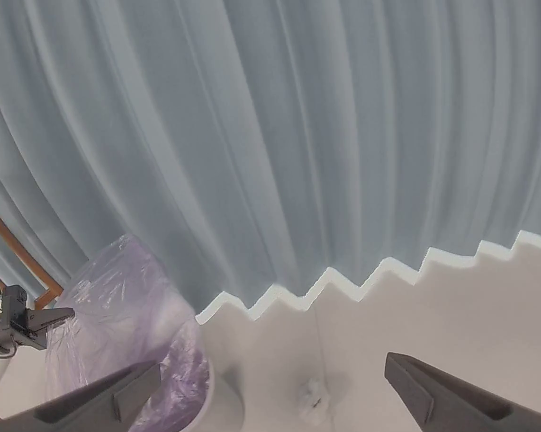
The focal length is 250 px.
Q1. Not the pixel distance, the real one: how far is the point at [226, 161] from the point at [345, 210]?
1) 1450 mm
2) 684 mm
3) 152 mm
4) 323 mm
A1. 4) 323 mm

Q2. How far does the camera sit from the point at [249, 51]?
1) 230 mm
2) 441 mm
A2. 2) 441 mm

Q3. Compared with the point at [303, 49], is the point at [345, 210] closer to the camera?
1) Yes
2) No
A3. 2) No

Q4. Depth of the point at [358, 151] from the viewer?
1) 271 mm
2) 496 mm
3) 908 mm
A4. 2) 496 mm

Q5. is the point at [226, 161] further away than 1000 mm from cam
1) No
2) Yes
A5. 1) No

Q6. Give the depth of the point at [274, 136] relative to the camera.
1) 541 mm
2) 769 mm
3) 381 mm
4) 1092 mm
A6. 1) 541 mm

